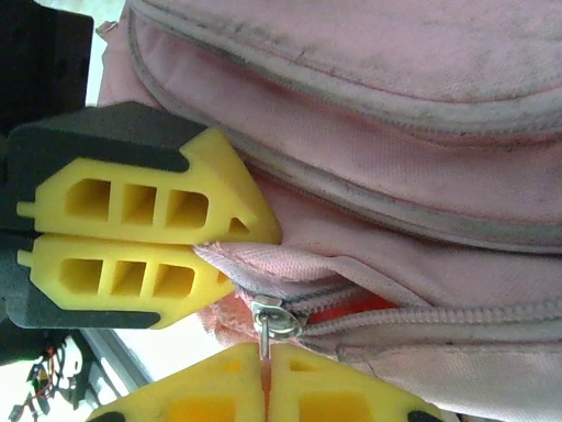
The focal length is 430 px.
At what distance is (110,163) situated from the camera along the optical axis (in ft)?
0.318

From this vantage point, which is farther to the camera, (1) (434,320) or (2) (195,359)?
(2) (195,359)

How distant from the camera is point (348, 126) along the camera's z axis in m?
0.115

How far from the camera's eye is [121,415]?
6.2 centimetres

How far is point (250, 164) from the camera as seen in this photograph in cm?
12.8

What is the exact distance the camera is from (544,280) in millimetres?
85

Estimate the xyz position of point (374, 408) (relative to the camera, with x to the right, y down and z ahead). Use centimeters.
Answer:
(1.4, 3.0, 6.6)

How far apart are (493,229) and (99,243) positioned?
9.1cm

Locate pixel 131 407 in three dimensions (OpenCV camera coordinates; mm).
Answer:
(-23, 30, 65)

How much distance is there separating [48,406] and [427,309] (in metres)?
0.492

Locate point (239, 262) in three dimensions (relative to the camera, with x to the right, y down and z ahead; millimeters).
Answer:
(-10, 13, 106)

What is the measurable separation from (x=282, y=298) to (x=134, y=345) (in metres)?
0.278

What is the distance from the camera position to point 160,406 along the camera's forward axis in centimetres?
6.6

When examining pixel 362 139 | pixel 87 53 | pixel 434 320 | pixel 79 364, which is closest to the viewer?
pixel 434 320

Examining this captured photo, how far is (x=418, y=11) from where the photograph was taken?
0.340 ft

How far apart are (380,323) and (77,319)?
0.252 feet

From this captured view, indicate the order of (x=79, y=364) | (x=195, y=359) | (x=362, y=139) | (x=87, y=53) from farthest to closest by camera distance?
1. (x=79, y=364)
2. (x=195, y=359)
3. (x=87, y=53)
4. (x=362, y=139)

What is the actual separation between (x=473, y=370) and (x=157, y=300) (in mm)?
77

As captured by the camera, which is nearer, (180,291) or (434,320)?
(434,320)

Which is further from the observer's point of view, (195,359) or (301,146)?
(195,359)

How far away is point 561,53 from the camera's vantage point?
0.290 feet

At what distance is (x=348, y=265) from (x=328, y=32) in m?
0.062

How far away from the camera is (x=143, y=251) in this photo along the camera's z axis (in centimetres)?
10.9
